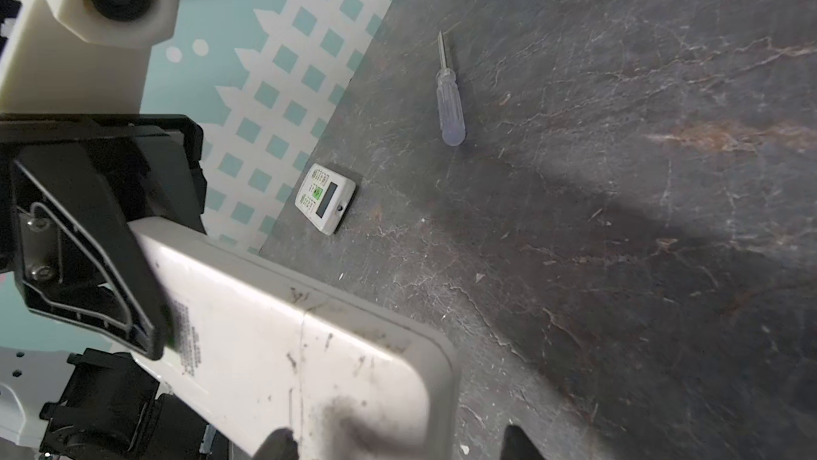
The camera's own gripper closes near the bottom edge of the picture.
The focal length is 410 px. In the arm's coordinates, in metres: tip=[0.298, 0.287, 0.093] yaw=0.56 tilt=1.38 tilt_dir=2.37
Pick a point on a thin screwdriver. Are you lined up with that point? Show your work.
Thin screwdriver: at (446, 79)
Where the gripper would land if lowered vertically: (393, 456)
Gap right in the image ≈ -0.008 m, ignoring height (the point only appears right of the landing spot because of the viewpoint)
Gap up in the image ≈ 0.260 m
Image right, in the arm's axes = (cos(yaw), sin(yaw)) = (cos(0.56), sin(0.56)) = (0.847, 0.531)
Image up, in the arm's axes = (-sin(yaw), cos(yaw)) = (-0.531, 0.847)
Move = gap right * image right + gap up * image up = -0.008 * (0.847, 0.531) + 0.260 * (-0.531, 0.847) = (-0.145, 0.216) m
Goal = tip + move = (0.298, 0.287) + (-0.145, 0.216) = (0.153, 0.503) m
Distance to move = sqrt((-0.145)^2 + 0.216^2) = 0.260 m
Lined up (within 0.02 m)? 0.260 >= 0.02, so no
